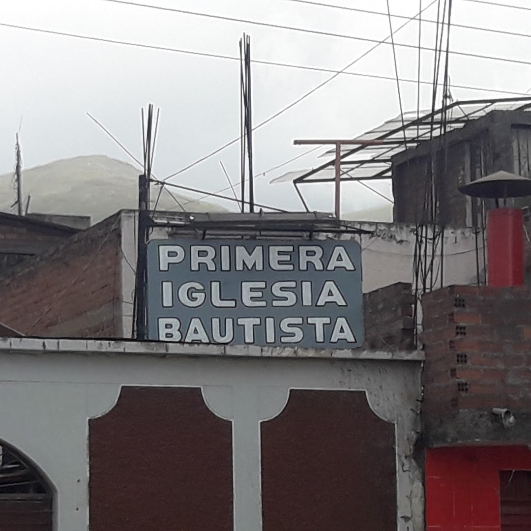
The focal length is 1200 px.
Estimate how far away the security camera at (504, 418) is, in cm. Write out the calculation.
Edges: (494, 407), (512, 426)
True size ≈ 23.9 cm
Size in pixels = √((512 - 494)² + (426 - 407)²) = 26 px
Depth = focal length · true size / size in pixels = 1200 · 23.9 / 26 = 1103.1 cm
